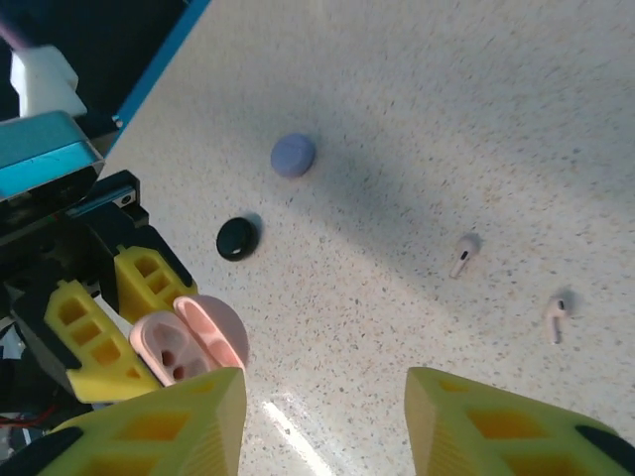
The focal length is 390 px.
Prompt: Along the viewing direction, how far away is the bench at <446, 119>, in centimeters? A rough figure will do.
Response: 35 centimeters

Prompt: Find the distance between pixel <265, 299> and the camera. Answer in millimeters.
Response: 390 millimeters

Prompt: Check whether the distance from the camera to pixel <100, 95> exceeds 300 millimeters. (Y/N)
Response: Y

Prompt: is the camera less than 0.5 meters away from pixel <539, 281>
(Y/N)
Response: Y

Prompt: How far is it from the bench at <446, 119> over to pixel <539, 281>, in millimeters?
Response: 165 millimeters

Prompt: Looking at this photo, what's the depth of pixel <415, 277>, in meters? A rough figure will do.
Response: 0.32 meters

